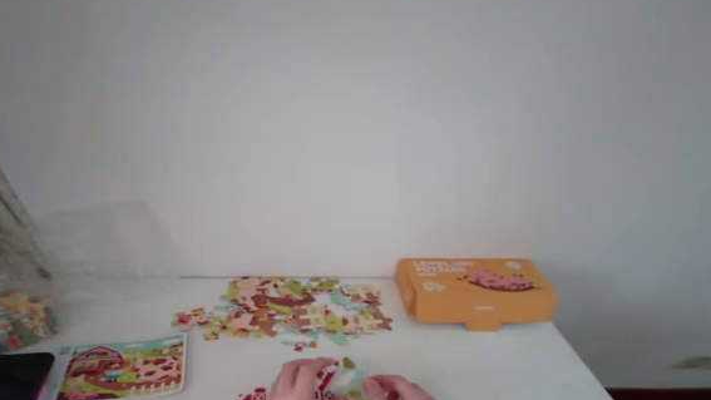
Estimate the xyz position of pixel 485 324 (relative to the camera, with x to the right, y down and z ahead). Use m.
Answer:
(0.209, 0.259, 0.600)

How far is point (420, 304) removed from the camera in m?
0.59

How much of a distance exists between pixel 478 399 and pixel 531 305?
0.767ft

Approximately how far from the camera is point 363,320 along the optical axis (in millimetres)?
579

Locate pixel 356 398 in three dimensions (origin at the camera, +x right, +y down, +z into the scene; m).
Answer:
(0.008, 0.323, 0.423)

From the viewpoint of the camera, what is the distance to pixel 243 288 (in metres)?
0.63

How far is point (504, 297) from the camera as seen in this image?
0.62 metres

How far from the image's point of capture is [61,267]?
20.90 inches

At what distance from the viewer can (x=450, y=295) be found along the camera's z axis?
602mm

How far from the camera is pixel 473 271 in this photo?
0.67 metres

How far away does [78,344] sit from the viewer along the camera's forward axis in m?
0.47

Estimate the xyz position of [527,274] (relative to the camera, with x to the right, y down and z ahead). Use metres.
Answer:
(0.285, 0.165, 0.669)

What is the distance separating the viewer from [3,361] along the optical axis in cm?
38.5
